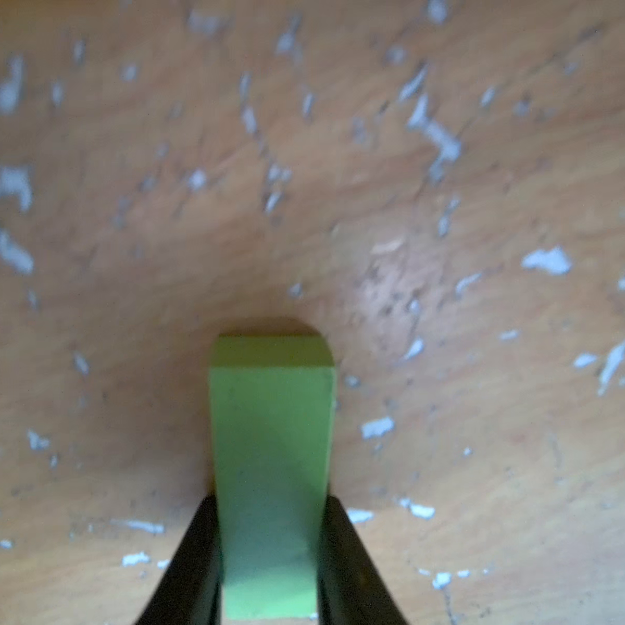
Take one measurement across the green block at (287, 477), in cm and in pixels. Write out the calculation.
Physical size ≈ 2.4 cm
Edge pixels: (215, 478), (328, 477)
Size in the image = √((328 − 215)² + (478 − 477)²) = 113 px
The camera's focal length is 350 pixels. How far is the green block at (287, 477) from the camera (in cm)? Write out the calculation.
Distance from the camera = focal length × physical size ÷ size in the image = 350 × 2.4 ÷ 113 = 7.4 cm
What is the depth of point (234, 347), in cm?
7.1
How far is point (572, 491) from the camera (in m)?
0.097
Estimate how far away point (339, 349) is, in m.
0.076
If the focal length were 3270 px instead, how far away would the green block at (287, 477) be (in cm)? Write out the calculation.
Distance from the camera = focal length × physical size ÷ size in the image = 3270 × 2.4 ÷ 113 = 69.5 cm
